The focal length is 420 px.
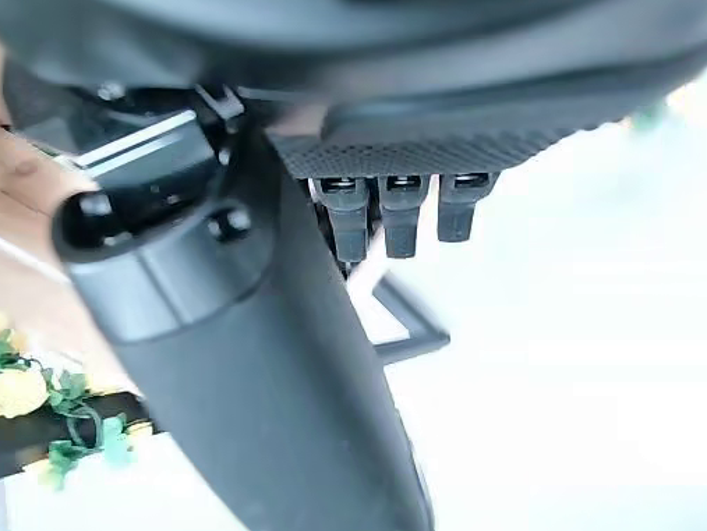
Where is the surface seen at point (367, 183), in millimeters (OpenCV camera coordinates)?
(5, -28, 144)

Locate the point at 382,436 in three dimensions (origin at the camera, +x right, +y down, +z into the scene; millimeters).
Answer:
(5, 30, 71)

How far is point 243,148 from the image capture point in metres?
0.056

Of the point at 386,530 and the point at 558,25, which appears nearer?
the point at 558,25

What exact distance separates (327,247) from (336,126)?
18 millimetres

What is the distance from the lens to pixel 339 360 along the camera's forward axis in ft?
0.210

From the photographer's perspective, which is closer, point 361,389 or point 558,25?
point 558,25

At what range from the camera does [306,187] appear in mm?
131

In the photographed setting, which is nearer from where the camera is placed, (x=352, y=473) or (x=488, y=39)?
(x=488, y=39)

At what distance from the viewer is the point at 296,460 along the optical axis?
63 mm

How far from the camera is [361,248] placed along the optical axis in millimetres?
171

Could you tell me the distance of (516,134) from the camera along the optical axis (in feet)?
0.215

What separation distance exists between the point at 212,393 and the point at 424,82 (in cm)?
4.8

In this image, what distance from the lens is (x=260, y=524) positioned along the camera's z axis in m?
0.068

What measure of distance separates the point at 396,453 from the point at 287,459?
0.023m

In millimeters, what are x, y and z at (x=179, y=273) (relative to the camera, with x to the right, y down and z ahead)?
(-21, 1, 49)

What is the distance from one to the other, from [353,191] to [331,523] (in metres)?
0.096

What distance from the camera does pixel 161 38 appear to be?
0.045m

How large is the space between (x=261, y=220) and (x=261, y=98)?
1.5cm

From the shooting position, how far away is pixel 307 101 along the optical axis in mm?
56

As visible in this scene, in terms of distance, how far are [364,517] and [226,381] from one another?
0.039 meters
